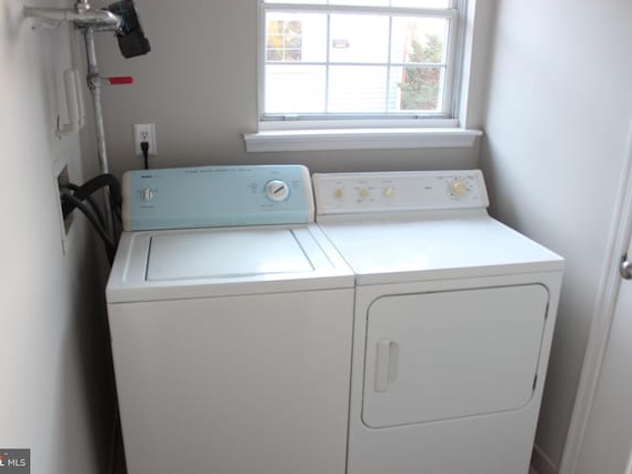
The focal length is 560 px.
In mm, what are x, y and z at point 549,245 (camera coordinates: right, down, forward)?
(805, 31, 1930)

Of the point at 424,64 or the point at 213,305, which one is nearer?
the point at 213,305

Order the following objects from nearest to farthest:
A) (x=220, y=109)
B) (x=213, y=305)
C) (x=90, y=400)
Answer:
1. (x=213, y=305)
2. (x=90, y=400)
3. (x=220, y=109)

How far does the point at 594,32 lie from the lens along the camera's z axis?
1.67m

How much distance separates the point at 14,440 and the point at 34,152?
1.99 feet

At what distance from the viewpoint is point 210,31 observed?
6.49 feet

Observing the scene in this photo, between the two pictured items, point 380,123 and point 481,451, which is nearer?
point 481,451

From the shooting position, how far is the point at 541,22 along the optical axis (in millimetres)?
1908

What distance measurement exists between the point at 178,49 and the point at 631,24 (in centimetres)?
143

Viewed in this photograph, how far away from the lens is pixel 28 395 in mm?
1036

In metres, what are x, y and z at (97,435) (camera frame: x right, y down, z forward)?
(-0.70, 0.64, 1.78)

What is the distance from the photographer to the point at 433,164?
2319 millimetres

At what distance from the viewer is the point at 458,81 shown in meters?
2.32

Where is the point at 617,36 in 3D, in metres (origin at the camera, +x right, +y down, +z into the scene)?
(0.85, -0.57, 1.59)

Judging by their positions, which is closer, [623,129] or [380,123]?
[623,129]

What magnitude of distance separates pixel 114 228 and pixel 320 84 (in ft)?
3.20

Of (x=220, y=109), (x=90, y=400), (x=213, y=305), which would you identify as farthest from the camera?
(x=220, y=109)

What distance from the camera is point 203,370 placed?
1.50 m

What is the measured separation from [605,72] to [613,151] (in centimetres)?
23

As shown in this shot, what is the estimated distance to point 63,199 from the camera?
155 cm

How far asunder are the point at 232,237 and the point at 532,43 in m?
1.24

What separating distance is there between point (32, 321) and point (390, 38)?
1.74 meters

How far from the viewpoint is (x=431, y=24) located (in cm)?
228
